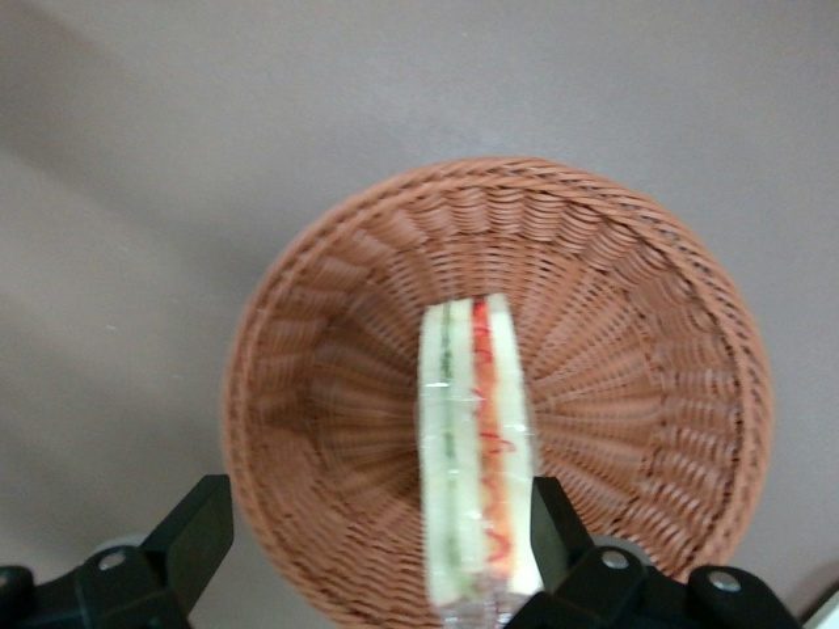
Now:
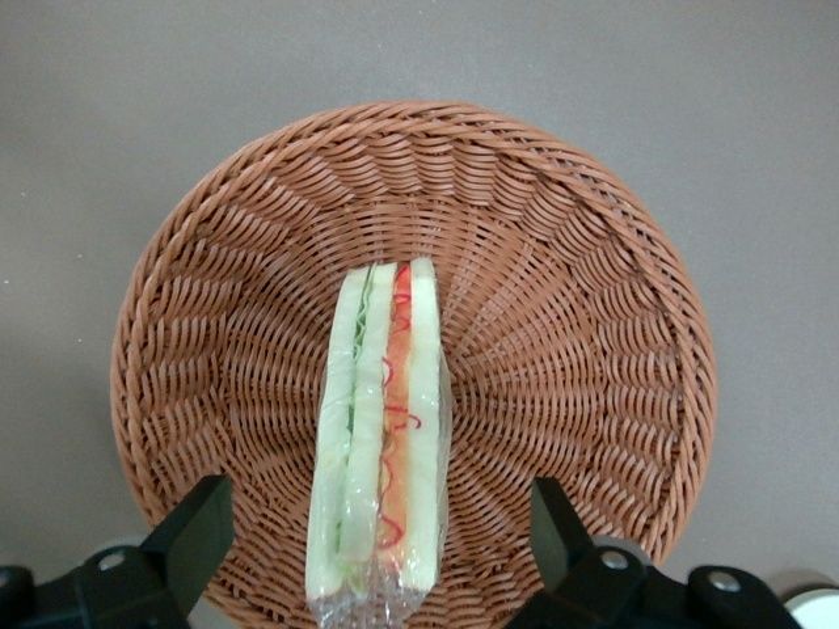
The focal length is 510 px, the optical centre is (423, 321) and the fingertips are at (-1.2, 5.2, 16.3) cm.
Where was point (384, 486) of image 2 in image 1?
[489, 505]
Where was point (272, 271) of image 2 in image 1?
[353, 308]
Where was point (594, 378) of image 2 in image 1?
[652, 391]
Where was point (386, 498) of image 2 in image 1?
[492, 516]
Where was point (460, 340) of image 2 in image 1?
[530, 363]
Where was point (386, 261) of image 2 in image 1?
[460, 296]
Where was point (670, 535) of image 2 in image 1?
[733, 534]
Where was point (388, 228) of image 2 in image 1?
[460, 265]
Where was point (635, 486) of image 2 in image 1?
[697, 490]
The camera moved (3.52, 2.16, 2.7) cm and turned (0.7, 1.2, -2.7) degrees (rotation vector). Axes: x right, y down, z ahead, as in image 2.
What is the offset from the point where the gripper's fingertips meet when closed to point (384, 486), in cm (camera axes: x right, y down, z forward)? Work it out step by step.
In image 1: (489, 505)
Lens distortion: small
Without the rotation = (489, 505) rotated by (-0.7, -1.2, 2.7) degrees = (470, 514)
Parallax in x = 470 - 384 = 86 px
Pixels from centre = 470 - 423 = 47 px
Depth = (focal length * move right - pixels from centre * move ahead) / parallax = (510 * 3.52 - 47 * 2.7) / 86 = (1795.2 - 126.9) / 86 = 1668.3 / 86 = 19.4 cm
Right of the camera = (x - centre x) * depth / focal length = (384 - 423) * 19.4 / 510 = -1.5 cm
Down from the camera = (y - centre y) * depth / focal length = (486 - 321) * 19.4 / 510 = 6.3 cm
Offset = (right, down, depth) - fingertips = (-1.5, 6.3, 19.4) - (-1.2, 5.2, 16.3) = (-0.3, 1.1, 3.1) cm
If I closed now, would that point be between the fingertips? no
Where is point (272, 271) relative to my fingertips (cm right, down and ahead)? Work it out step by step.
In image 1: (353, 308)
Lens distortion: small
Without the rotation = (353, 308) rotated by (-0.7, -1.2, 2.7) degrees = (343, 311)
Parallax in x = 343 - 272 = 71 px
Pixels from centre = 343 - 423 = -80 px
Depth = (focal length * move right - pixels from centre * move ahead) / parallax = (510 * 3.52 - (-80) * 2.7) / 71 = (1795.2 - (-216)) / 71 = 2011.2 / 71 = 28.3 cm
Right of the camera = (x - centre x) * depth / focal length = (272 - 423) * 28.3 / 510 = -8.4 cm
Down from the camera = (y - centre y) * depth / focal length = (271 - 321) * 28.3 / 510 = -2.8 cm
Offset = (right, down, depth) - fingertips = (-8.4, -2.8, 28.3) - (-1.2, 5.2, 16.3) = (-7.2, -8.0, 12.0) cm
If I closed now, would that point be between the fingertips? no
